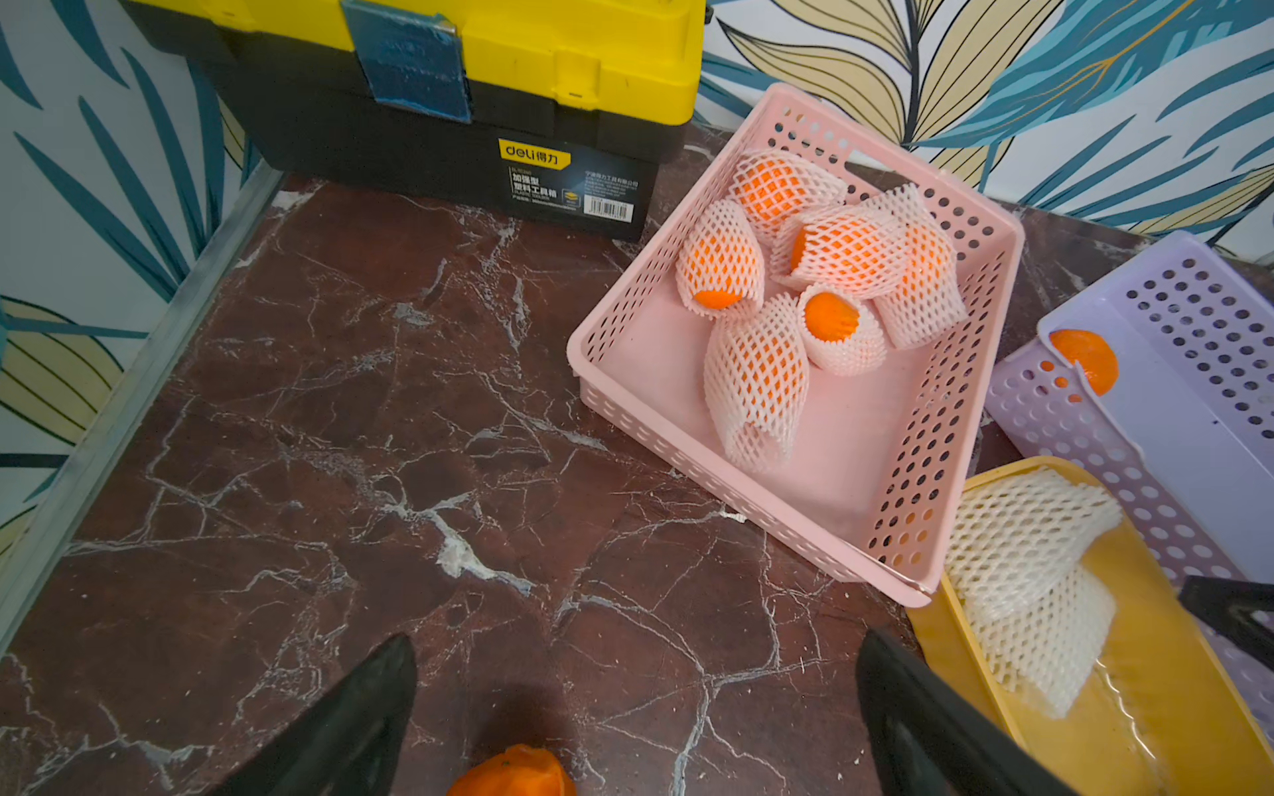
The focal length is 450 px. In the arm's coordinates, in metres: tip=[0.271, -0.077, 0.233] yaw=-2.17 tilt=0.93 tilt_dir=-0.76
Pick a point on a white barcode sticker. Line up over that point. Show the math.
White barcode sticker: at (599, 205)
Going straight down, the gripper lands at: (565, 631)
Offset right in the picture ≈ 0.006 m
Offset up in the picture ≈ 0.302 m
Picture right, in the arm's axes = (cos(yaw), sin(yaw)) = (cos(-2.17), sin(-2.17)) = (-0.564, -0.826)
Picture up, in the arm's axes = (-sin(yaw), cos(yaw)) = (0.826, -0.564)
Move = offset right × picture right + offset up × picture up = 0.006 × (-0.564, -0.826) + 0.302 × (0.826, -0.564) = (0.246, -0.175) m
New position = tip + move = (0.271, -0.077) + (0.246, -0.175) = (0.517, -0.252) m
Length of the move = √(0.246² + (-0.175)²) = 0.302 m
Lined up to begin with (within 0.02 m)? 0.302 ≥ 0.02, so no
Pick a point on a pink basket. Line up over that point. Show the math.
Pink basket: at (856, 504)
Going straight down, the gripper lands at: (565, 631)
Offset right in the picture ≈ 0.222 m
Offset up in the picture ≈ 0.084 m
Picture right, in the arm's axes = (cos(yaw), sin(yaw)) = (cos(-2.17), sin(-2.17)) = (-0.564, -0.826)
Picture up, in the arm's axes = (-sin(yaw), cos(yaw)) = (0.826, -0.564)
Move = offset right × picture right + offset up × picture up = 0.222 × (-0.564, -0.826) + 0.084 × (0.826, -0.564) = (-0.056, -0.231) m
New position = tip + move = (0.271, -0.077) + (-0.056, -0.231) = (0.215, -0.308) m
Length of the move = √((-0.056)² + (-0.231)²) = 0.238 m
Lined up to begin with (within 0.02 m)? 0.238 ≥ 0.02, so no
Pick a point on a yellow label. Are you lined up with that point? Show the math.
Yellow label: at (524, 153)
Going straight down, the gripper lands at: (565, 631)
Offset right in the picture ≈ -0.056 m
Offset up in the picture ≈ 0.307 m
Picture right, in the arm's axes = (cos(yaw), sin(yaw)) = (cos(-2.17), sin(-2.17)) = (-0.564, -0.826)
Picture up, in the arm's axes = (-sin(yaw), cos(yaw)) = (0.826, -0.564)
Move = offset right × picture right + offset up × picture up = -0.056 × (-0.564, -0.826) + 0.307 × (0.826, -0.564) = (0.285, -0.127) m
New position = tip + move = (0.271, -0.077) + (0.285, -0.127) = (0.556, -0.204) m
Length of the move = √(0.285² + (-0.127)²) = 0.312 m
Lined up (within 0.02 m)? 0.312 ≥ 0.02, so no
